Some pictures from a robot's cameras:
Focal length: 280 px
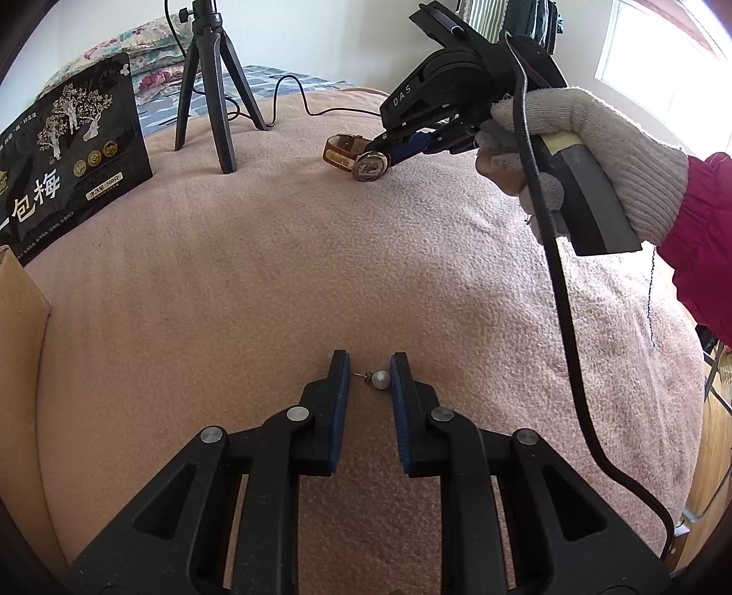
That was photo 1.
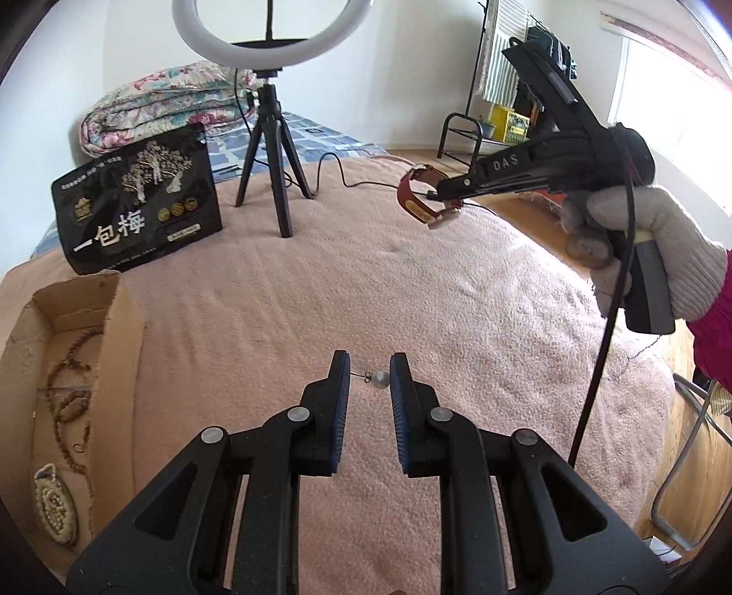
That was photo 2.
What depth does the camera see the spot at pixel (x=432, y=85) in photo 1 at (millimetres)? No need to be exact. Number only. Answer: 132
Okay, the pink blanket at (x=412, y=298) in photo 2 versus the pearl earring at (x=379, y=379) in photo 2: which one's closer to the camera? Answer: pearl earring
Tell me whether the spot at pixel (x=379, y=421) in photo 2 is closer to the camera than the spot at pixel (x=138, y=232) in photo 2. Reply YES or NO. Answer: YES
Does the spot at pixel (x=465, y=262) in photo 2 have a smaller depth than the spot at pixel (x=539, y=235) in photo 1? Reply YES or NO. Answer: NO
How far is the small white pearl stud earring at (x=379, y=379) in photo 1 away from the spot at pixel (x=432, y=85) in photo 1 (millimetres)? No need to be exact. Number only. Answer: 162
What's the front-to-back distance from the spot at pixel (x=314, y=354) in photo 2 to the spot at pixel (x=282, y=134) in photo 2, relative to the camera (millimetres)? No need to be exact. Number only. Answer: 106
